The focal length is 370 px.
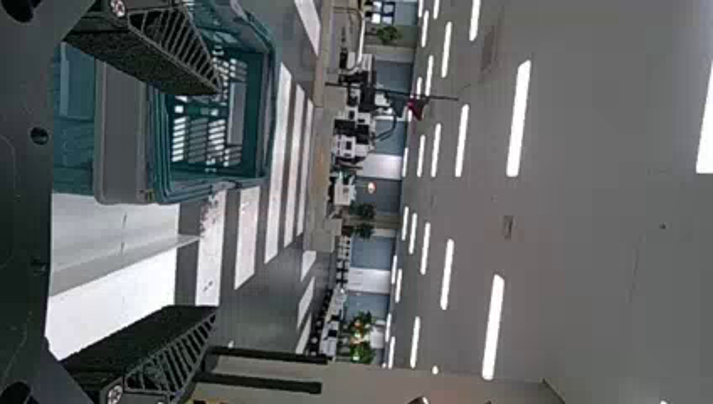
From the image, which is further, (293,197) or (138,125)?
(293,197)

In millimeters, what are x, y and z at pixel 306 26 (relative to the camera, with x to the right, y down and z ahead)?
(-701, -2452, 5108)

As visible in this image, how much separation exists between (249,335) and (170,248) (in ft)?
11.923

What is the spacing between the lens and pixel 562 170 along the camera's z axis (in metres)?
3.089

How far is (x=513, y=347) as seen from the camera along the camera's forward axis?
11.984 feet

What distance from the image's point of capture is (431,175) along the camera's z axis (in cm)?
900.7

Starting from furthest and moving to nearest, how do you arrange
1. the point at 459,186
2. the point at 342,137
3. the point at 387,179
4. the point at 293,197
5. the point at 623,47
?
1. the point at 387,179
2. the point at 342,137
3. the point at 459,186
4. the point at 293,197
5. the point at 623,47

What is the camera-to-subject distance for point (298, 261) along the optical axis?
632.9 centimetres

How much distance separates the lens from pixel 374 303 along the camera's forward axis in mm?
14205

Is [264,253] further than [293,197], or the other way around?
[293,197]

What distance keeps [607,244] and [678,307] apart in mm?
636

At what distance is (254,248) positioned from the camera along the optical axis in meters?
3.666

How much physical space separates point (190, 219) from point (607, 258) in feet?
8.931

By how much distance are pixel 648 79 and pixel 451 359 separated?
4.875 metres

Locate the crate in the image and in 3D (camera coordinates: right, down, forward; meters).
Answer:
[126,133], at (-0.152, -0.044, 0.240)

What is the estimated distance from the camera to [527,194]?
3721 millimetres

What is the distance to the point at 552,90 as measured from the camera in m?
3.405

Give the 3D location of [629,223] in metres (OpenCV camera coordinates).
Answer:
(1.690, 0.141, 2.237)
